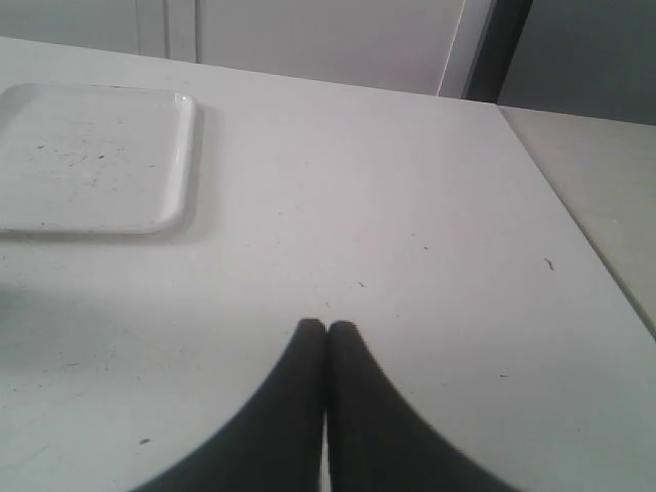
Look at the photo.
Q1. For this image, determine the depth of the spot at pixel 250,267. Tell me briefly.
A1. The spot at pixel 250,267 appears at a camera distance of 38.5 centimeters.

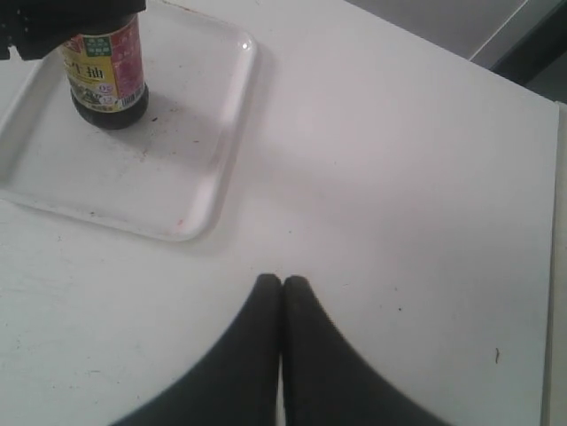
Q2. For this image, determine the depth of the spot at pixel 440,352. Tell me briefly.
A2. The spot at pixel 440,352 appears at a camera distance of 41.8 centimeters.

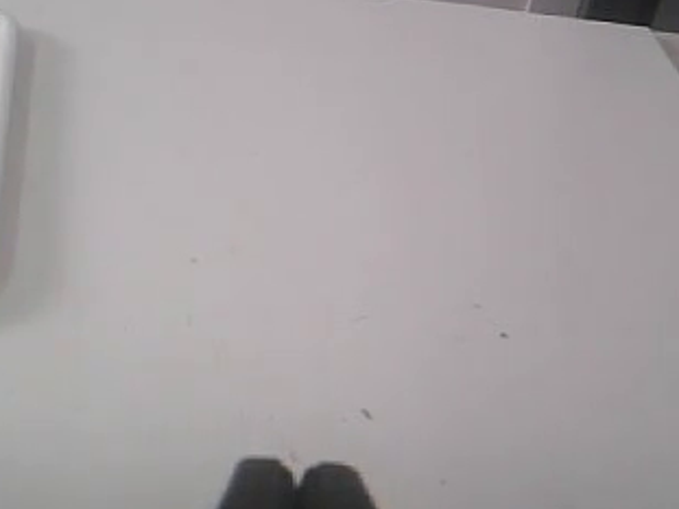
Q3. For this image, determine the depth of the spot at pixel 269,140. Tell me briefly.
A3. The spot at pixel 269,140 appears at a camera distance of 53.9 centimeters.

